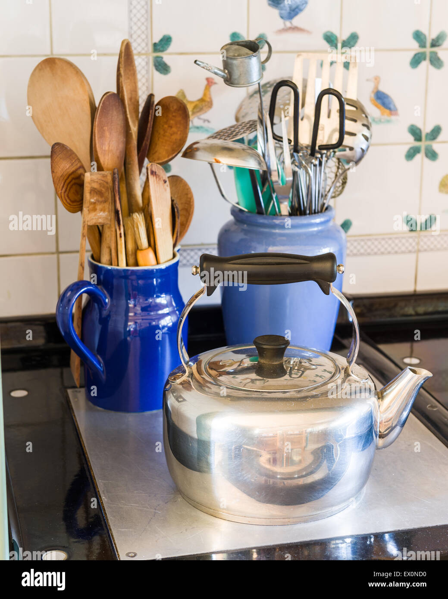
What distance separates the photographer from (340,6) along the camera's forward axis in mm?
1005

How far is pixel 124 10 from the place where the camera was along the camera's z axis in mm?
942

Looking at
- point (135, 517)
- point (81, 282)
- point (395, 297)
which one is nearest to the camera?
point (135, 517)

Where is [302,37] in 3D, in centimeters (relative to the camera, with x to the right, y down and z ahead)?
(12, -39, 100)

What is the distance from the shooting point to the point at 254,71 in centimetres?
79

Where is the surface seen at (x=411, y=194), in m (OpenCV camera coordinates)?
(0.31, -0.17, 1.11)

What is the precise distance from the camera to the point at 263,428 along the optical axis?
1.90ft

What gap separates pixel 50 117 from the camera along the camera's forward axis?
0.82 metres

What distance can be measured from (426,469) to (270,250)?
303 mm

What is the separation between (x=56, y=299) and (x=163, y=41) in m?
0.41

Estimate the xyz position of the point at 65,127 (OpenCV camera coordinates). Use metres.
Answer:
(-0.19, -0.21, 0.82)

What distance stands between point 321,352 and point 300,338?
0.15 metres

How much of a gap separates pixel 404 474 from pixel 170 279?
34 centimetres

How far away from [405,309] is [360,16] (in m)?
0.46

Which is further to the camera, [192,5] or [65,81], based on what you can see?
[192,5]

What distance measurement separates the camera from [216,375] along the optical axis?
638 millimetres

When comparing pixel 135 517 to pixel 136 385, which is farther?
pixel 136 385

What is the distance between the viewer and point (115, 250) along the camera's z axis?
79 cm

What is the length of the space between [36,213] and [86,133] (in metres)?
0.21

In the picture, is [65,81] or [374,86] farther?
[374,86]

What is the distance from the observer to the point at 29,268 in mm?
1006

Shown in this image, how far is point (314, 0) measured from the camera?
99 cm

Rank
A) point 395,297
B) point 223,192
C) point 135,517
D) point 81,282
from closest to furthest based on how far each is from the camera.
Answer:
1. point 135,517
2. point 81,282
3. point 223,192
4. point 395,297
